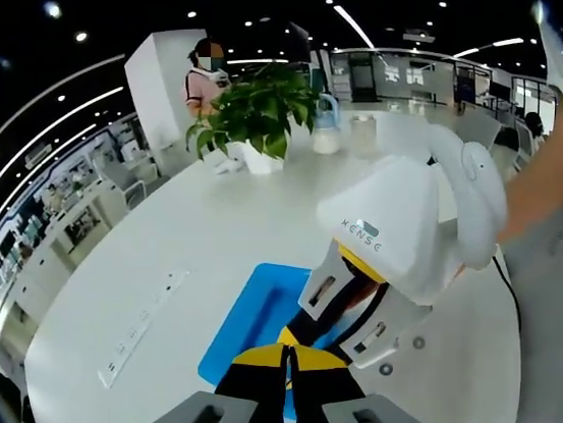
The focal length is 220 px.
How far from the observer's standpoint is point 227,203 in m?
0.584

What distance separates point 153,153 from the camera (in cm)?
230.2

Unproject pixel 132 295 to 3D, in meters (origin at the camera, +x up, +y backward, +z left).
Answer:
(-0.174, -0.372, 0.337)

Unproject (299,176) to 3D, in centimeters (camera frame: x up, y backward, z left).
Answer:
(10.0, -61.3, -5.2)

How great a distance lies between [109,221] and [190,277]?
2248mm

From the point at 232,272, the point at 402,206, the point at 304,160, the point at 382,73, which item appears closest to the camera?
the point at 402,206

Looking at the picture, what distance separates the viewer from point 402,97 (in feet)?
13.975

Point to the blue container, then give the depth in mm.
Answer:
[248,316], 268 mm

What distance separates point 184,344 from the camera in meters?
0.262

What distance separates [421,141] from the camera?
719 millimetres

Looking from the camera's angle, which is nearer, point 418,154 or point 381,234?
point 381,234

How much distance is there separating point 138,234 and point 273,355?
2.220 ft

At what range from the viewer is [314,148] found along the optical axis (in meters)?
0.716

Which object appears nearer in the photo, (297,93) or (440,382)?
(440,382)

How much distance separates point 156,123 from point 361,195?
9.079 ft

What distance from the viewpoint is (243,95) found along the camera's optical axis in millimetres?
500

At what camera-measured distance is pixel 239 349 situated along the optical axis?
24.1 cm

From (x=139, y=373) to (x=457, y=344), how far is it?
1.568 feet
